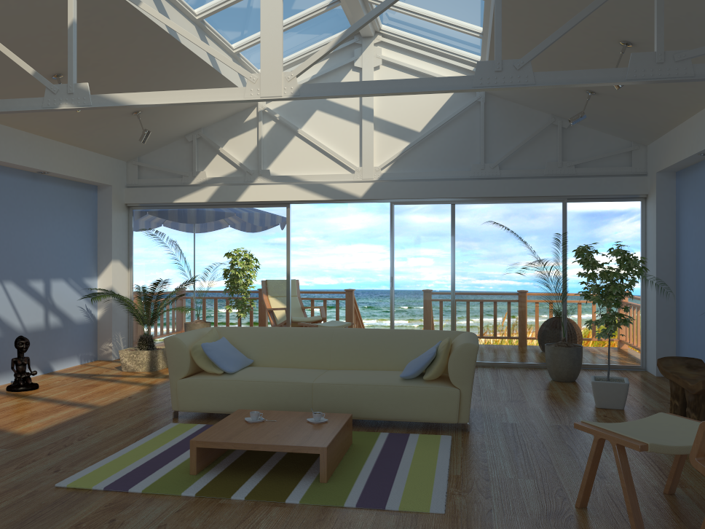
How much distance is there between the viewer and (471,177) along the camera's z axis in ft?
25.2

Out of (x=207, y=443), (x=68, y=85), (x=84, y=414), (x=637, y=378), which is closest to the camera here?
(x=207, y=443)

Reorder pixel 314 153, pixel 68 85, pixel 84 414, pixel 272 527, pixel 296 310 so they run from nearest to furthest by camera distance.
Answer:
pixel 272 527
pixel 68 85
pixel 84 414
pixel 314 153
pixel 296 310

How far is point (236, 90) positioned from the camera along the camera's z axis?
4040 mm

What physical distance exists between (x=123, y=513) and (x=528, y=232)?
224 inches

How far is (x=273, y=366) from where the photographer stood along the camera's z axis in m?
5.52

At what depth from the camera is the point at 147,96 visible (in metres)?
4.14

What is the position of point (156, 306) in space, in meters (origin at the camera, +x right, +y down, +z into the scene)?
(-2.23, 0.48, 7.33)

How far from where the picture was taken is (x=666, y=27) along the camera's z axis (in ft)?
14.4

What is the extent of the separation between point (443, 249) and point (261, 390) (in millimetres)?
3574

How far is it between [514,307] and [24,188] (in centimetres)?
558

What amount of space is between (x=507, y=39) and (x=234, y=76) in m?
3.15

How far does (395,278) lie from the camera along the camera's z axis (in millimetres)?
7855

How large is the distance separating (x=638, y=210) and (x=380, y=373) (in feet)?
13.6

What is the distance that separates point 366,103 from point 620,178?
3.08 meters

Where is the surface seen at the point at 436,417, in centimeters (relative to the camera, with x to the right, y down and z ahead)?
(60, 110, 465)

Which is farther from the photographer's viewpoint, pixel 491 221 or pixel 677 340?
pixel 491 221

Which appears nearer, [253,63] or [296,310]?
[253,63]

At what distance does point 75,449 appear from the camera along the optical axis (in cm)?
423

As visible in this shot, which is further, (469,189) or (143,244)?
(143,244)

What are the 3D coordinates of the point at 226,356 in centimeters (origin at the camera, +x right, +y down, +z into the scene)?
(-100, 73, 514)

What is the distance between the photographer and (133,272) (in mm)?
8515

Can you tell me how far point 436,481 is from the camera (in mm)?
3581
